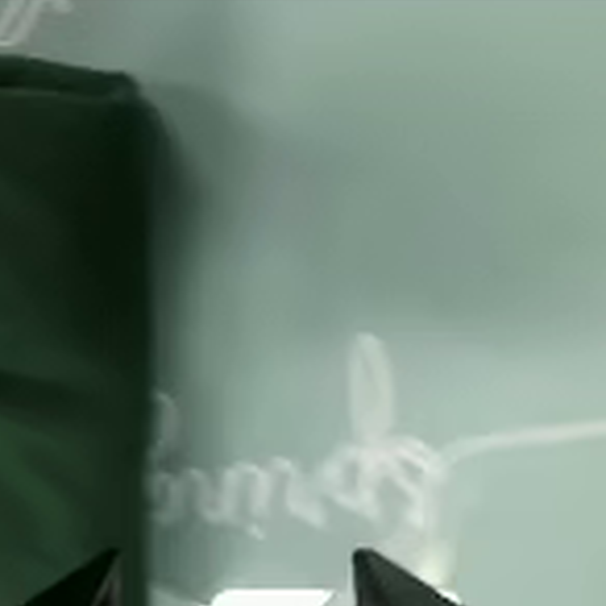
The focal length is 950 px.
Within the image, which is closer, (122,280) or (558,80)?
(558,80)

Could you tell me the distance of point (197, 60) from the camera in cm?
21.9

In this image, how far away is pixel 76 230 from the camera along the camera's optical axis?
0.245m

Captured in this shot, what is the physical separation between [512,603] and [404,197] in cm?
10.1

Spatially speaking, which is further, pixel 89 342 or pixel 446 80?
pixel 89 342

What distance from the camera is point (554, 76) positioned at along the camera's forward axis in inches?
7.28

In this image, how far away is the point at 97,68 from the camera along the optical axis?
232 millimetres

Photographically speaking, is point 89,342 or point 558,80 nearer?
point 558,80

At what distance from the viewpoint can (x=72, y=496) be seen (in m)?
0.278

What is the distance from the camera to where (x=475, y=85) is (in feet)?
0.631

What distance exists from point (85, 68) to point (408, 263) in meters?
0.093

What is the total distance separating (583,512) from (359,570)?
0.185 ft

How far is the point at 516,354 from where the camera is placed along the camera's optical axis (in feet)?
0.675

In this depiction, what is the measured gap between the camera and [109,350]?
0.841 ft

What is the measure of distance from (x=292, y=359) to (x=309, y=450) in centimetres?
2.5

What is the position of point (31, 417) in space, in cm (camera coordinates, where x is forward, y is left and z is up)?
(27.2, 8.0, -3.3)

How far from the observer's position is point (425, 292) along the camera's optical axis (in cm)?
21.1

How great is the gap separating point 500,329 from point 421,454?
38mm

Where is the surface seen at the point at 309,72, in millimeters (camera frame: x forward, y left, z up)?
(208, -1, 49)

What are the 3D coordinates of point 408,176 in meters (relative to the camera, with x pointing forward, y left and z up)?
(0.205, -0.022, 0.026)
